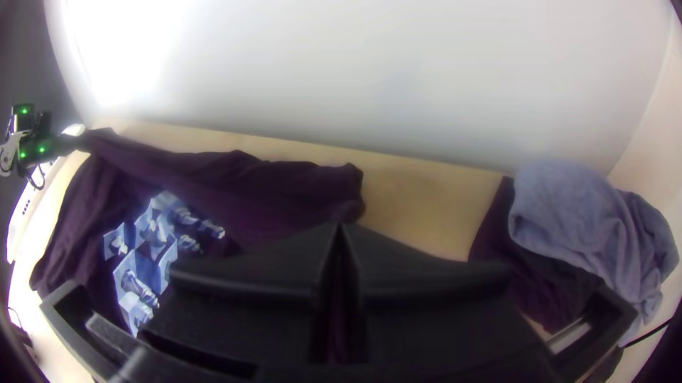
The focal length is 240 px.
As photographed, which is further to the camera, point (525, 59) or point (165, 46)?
point (165, 46)

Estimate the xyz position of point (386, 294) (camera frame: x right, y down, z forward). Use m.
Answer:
(0.007, 0.022, 0.036)

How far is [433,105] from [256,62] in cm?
32.0

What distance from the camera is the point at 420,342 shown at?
0.098 feet

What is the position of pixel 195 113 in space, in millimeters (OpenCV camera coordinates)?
(-365, -123, 521)

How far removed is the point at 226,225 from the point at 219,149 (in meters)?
0.166

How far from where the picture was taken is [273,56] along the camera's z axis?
1.262 ft

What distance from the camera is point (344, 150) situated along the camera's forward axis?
1.165 ft

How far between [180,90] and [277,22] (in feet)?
1.064

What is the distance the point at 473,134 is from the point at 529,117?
0.120 meters

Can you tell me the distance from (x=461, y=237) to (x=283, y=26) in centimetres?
40.0

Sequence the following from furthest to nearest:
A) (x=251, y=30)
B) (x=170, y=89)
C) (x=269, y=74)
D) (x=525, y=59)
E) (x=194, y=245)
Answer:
(x=170, y=89) > (x=269, y=74) > (x=251, y=30) > (x=525, y=59) > (x=194, y=245)

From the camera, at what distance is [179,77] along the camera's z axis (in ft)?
1.494

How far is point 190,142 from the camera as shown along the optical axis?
36.7cm

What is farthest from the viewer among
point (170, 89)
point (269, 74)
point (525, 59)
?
point (170, 89)

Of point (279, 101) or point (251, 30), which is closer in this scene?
point (251, 30)

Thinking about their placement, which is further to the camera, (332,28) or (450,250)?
(332,28)

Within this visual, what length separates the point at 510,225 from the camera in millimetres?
174

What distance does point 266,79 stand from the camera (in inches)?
16.54

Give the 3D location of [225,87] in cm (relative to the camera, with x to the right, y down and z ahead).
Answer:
(-24.1, -15.6, 45.1)

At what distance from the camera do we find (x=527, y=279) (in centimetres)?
17.2

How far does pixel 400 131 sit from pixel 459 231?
0.733 ft

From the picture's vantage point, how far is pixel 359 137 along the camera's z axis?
0.463 m
